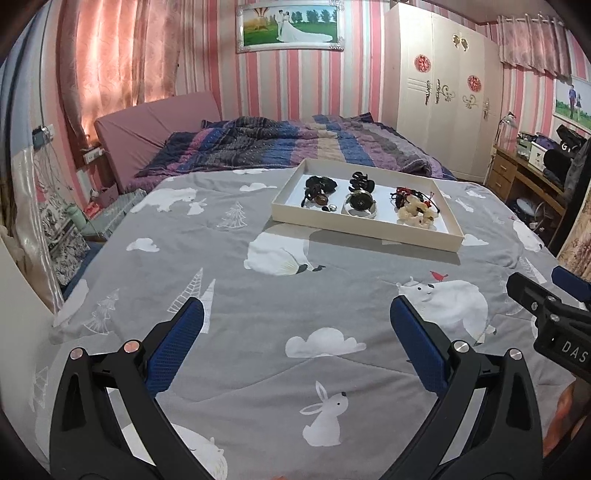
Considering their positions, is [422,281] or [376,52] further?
[376,52]

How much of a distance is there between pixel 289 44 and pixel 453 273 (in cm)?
303.3

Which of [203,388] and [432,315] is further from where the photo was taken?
[432,315]

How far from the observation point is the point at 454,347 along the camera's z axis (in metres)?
0.06

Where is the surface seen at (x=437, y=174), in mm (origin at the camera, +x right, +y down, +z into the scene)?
(879, -377, 1184)

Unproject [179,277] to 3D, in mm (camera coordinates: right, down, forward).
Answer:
(-158, 57, 281)

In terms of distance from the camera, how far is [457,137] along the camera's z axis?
208.2cm

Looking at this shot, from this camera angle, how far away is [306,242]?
1.125ft

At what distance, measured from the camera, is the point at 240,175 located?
1.792ft

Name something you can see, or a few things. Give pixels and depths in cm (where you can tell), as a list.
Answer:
- pink headboard (155, 118): 146.6 cm
- watch (360, 202): 39.6 cm
- shallow white tray (362, 229): 34.7 cm
- striped purple-and-blue quilt (277, 144): 155.0 cm
- cluttered wooden desk (517, 173)
- white wardrobe (439, 92): 180.8 cm

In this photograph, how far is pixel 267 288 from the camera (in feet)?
0.90

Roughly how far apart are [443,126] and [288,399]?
2.93 m

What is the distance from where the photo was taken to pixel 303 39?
6.695 ft

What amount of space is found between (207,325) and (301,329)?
0.10 meters

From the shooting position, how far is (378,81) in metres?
2.32

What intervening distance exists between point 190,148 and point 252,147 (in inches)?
19.31

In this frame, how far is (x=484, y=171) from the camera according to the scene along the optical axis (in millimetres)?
2252

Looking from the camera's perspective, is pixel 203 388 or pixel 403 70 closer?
pixel 203 388
